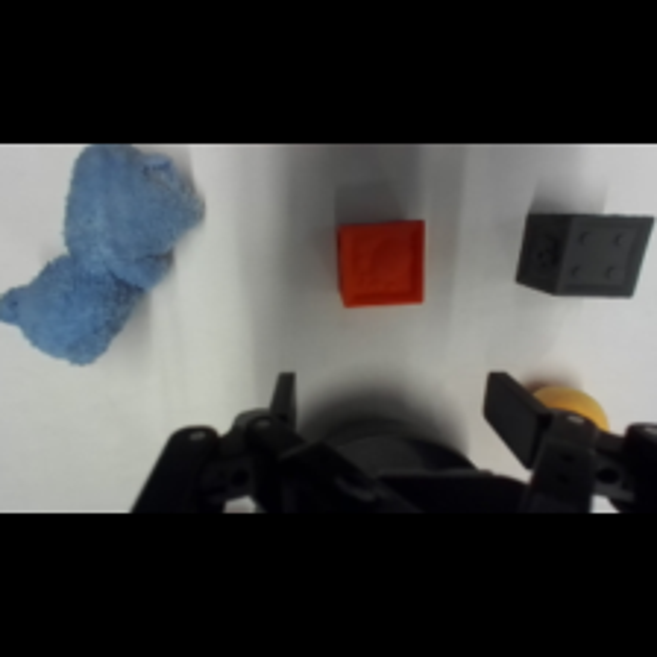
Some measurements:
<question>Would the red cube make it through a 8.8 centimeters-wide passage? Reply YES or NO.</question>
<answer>YES</answer>
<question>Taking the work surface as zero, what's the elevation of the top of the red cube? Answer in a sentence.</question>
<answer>The top of the red cube is 5.1 centimeters above the work surface.</answer>
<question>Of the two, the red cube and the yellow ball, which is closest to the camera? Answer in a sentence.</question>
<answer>Of the red cube and the yellow ball, the one in front from the camera's view is the red cube.</answer>
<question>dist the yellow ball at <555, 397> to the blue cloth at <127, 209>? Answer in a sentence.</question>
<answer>Between the yellow ball at <555, 397> and the blue cloth at <127, 209>, the distance is 34.3 centimeters.</answer>
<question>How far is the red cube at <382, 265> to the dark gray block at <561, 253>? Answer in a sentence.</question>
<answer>The direct distance between the red cube at <382, 265> and the dark gray block at <561, 253> works out to 12.3 centimeters.</answer>
